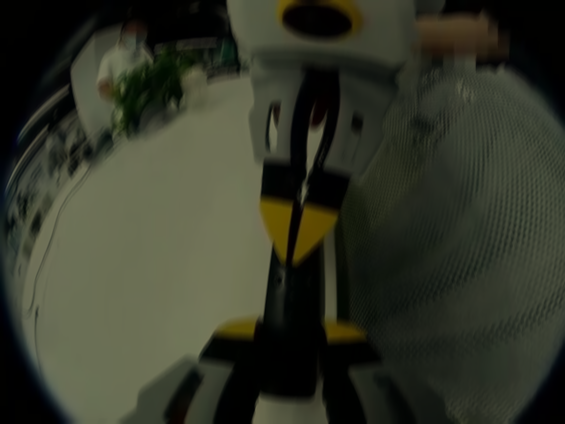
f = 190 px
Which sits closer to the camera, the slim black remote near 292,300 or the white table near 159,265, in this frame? The slim black remote.
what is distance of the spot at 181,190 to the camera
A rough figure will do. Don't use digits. Two hundred fourteen millimetres.
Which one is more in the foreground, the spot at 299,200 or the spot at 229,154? The spot at 299,200.
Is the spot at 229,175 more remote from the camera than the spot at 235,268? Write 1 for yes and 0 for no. 1
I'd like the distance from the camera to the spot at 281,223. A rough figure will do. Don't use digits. One hundred twenty-one millimetres.
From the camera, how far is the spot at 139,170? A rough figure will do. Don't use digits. Two hundred fifty-eight millimetres.
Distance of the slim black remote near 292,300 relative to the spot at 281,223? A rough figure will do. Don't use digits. Fifty-six millimetres.
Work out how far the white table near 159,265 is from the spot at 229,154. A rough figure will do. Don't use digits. One hundred ninety millimetres.
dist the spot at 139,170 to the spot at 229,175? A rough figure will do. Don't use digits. Two hundred twenty millimetres.
